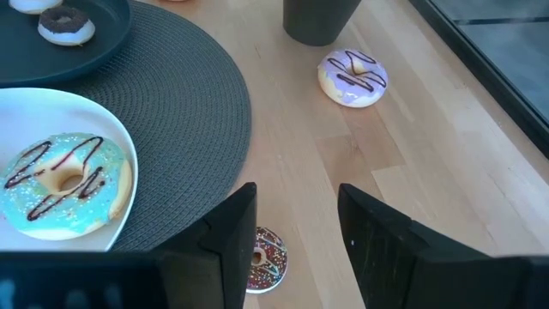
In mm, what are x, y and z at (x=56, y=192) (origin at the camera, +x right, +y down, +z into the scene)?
(-153, 27, 193)

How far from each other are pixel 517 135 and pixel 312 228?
12.20 inches

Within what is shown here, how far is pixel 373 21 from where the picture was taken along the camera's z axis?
44.1 centimetres

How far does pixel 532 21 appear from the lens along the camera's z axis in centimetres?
229.0

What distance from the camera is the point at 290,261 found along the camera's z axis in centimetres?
22.8

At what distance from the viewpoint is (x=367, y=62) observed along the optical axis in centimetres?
33.3

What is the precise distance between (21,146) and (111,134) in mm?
74

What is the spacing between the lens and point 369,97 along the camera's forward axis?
1.027ft

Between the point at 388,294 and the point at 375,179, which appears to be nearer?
the point at 388,294

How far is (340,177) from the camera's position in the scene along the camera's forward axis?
10.96 inches

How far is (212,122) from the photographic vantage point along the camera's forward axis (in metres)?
0.287

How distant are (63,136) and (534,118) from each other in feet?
1.703

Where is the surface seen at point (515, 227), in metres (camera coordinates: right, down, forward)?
(0.244, 0.073, 0.278)

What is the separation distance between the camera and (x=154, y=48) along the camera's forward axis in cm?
33.0

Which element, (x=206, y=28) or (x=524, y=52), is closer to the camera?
(x=206, y=28)

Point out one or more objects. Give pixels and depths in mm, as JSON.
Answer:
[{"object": "purple-iced donut", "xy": [353, 75], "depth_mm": 321}, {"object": "tiny brown sprinkled donut", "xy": [268, 256], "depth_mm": 211}, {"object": "round dark woven mat", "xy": [197, 93], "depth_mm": 304}]

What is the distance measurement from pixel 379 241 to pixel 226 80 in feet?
0.931

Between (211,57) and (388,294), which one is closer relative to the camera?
(388,294)
